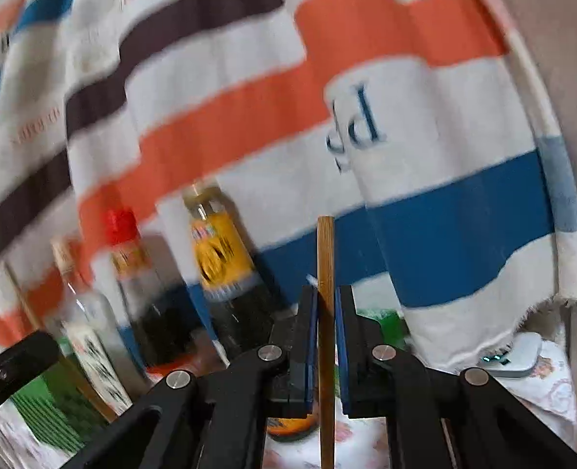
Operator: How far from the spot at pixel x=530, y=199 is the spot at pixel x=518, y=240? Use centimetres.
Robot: Estimated: 3.2cm.
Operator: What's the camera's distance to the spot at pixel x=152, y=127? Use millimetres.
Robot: About 243mm from the camera.
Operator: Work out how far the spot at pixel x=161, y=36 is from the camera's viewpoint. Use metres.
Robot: About 0.225m from the camera.
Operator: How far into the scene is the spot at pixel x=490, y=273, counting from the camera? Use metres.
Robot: Maybe 0.146m.
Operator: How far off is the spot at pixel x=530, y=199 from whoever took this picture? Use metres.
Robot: 0.163m.
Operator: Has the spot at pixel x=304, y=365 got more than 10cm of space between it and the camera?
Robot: Nope.
